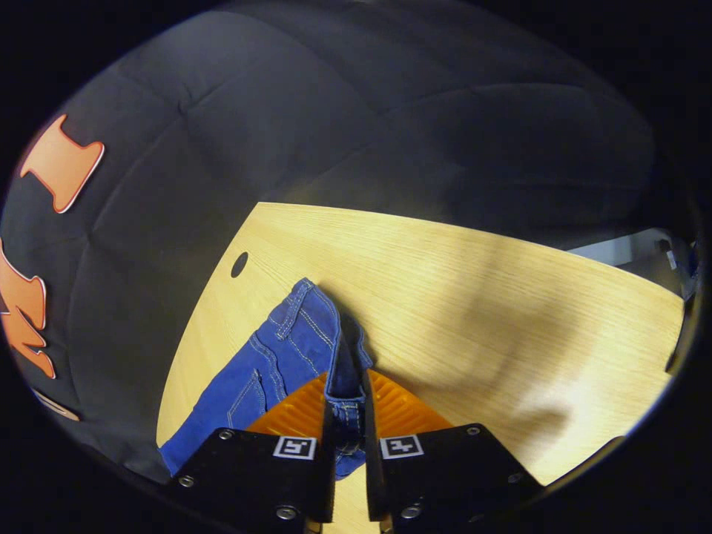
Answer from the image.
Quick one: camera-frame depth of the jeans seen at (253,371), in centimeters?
Its depth is about 19.2cm.
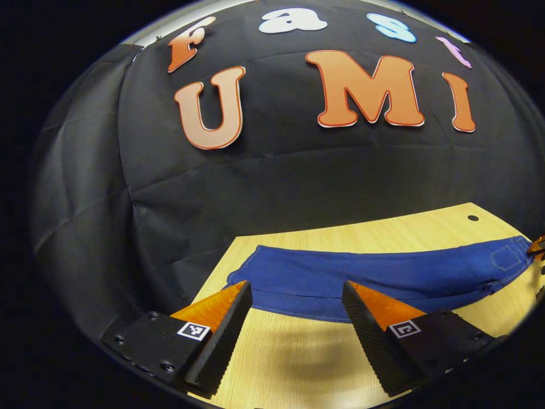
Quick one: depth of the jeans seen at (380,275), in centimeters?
Its depth is about 36.1cm.
